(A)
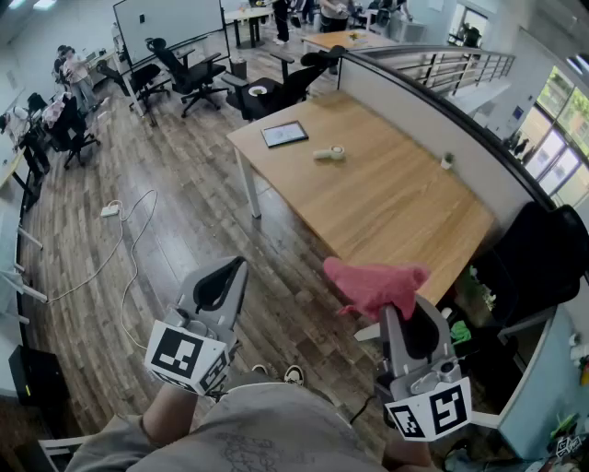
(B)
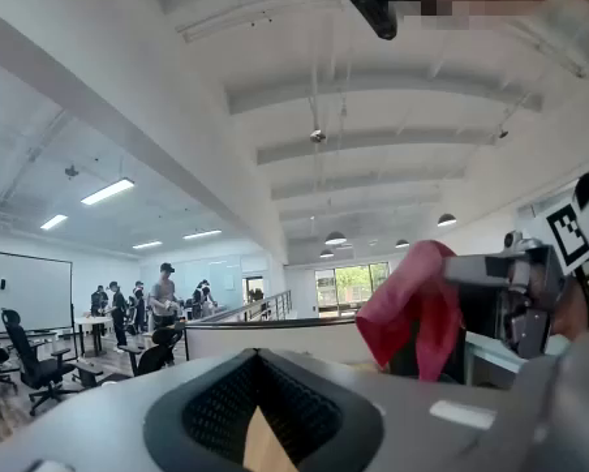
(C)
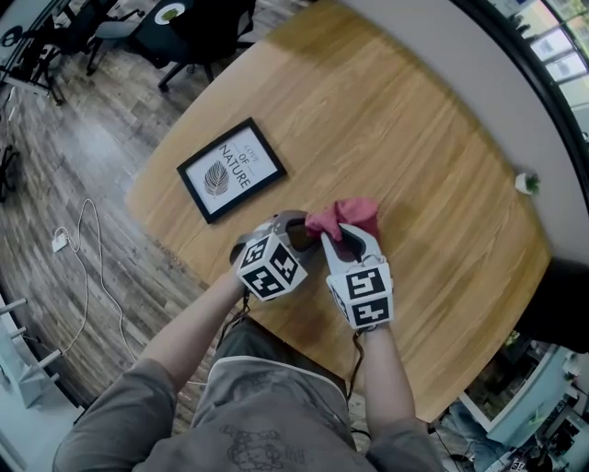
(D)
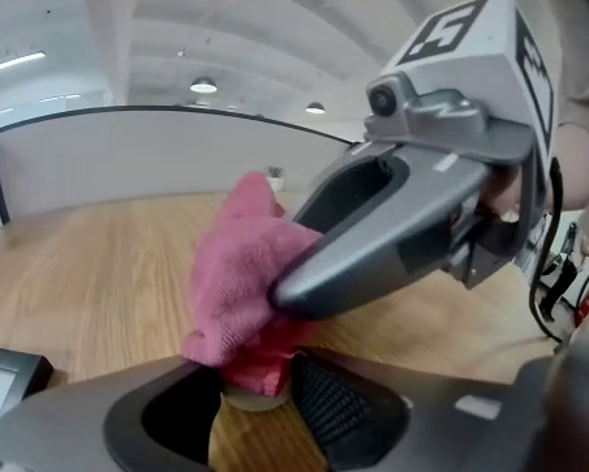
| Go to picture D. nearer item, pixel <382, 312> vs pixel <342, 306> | pixel <342, 306> |
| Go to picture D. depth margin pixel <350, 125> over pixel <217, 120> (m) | 5.33 |
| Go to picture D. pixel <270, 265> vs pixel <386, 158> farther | pixel <386, 158> |
